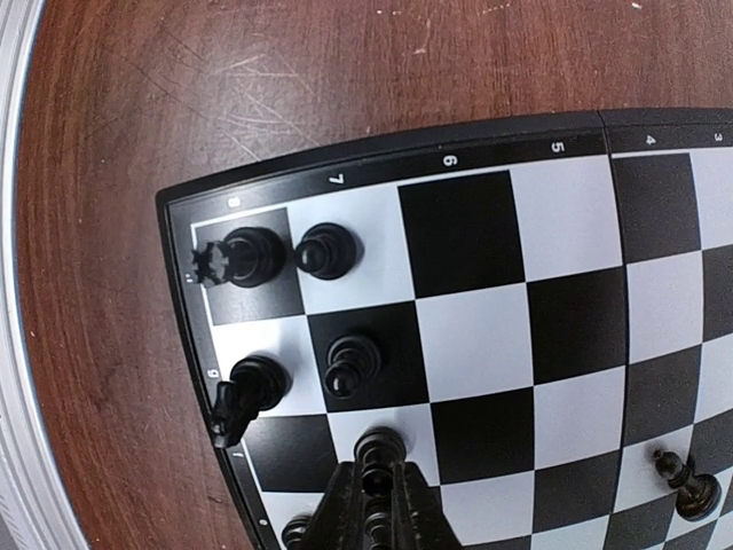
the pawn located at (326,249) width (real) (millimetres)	16
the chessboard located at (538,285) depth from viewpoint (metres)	0.102
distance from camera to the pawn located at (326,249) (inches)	4.0
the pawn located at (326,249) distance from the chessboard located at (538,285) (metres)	0.059
